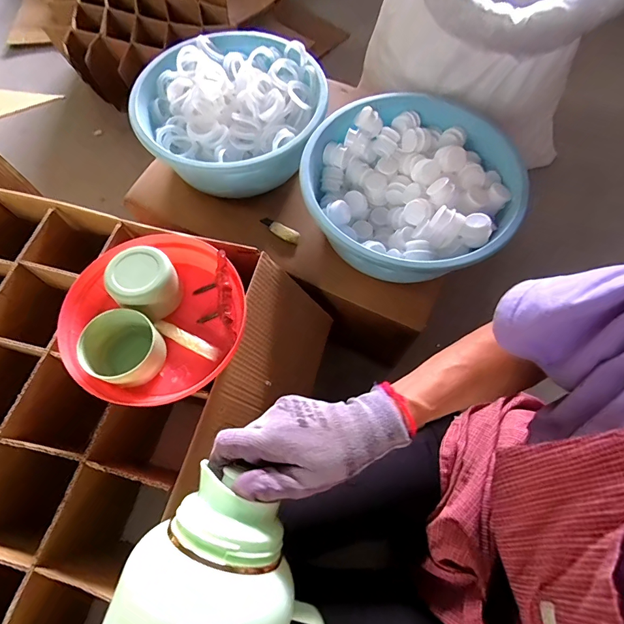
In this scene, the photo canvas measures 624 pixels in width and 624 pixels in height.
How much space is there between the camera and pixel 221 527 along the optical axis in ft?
0.827

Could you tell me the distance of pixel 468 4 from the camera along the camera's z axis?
0.820 meters

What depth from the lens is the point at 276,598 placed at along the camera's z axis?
248 mm

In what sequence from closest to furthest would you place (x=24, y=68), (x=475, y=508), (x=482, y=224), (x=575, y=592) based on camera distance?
(x=575, y=592), (x=475, y=508), (x=482, y=224), (x=24, y=68)

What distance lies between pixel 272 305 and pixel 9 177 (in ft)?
1.921

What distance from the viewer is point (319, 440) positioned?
0.279m

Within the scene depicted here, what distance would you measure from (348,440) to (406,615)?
308 millimetres

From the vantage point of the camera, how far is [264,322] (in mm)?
570

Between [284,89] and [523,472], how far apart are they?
77.5cm

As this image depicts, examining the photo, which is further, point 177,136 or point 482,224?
point 177,136

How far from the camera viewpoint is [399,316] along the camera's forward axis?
698mm

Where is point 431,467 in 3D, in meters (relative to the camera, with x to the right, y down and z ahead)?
(0.150, 0.196, 0.468)

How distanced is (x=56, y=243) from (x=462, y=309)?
3.024 ft

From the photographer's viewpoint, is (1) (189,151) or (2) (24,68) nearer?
(1) (189,151)

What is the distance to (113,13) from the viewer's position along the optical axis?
124.7cm

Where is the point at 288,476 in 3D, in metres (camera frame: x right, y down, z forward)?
(-0.017, 0.119, 0.268)

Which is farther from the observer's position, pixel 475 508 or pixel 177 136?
pixel 177 136

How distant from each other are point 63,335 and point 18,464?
200mm

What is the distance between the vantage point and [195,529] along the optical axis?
0.251 metres

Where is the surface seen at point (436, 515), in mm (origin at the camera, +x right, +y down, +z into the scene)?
(148, 242, 442)

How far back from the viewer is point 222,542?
9.68 inches

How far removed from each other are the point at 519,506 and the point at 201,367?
372mm

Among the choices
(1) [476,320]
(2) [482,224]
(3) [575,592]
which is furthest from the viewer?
(1) [476,320]
